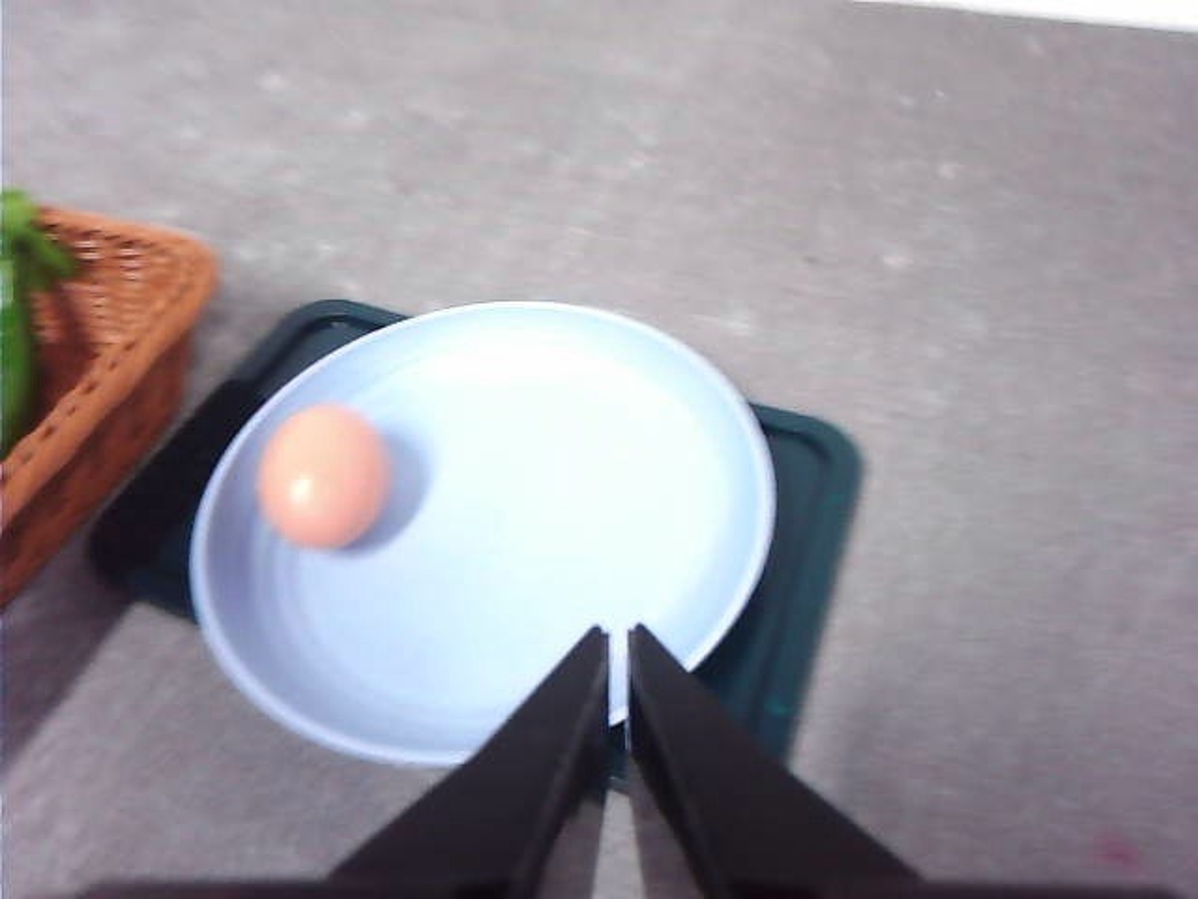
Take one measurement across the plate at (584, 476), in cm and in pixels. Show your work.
Actual size ≈ 19.7 cm
Edges: (205, 632), (750, 412)
Size in pixels = √((750 − 205)² + (632 − 412)²) = 588 px
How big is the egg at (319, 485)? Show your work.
Actual size ≈ 5.1 cm
Edges: (292, 541), (357, 412)
Size in pixels = √((357 − 292)² + (541 − 412)²) = 144 px
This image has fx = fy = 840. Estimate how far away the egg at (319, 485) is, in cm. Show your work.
Distance = focal length × actual size / size in pixels = 840 × 5.1 / 144 = 29.8 cm
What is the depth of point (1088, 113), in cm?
48.8
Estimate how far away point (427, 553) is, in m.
0.311
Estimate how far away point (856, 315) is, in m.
0.391
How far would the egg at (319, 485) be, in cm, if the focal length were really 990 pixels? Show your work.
Distance = focal length × actual size / size in pixels = 990 × 5.1 / 144 = 35.1 cm
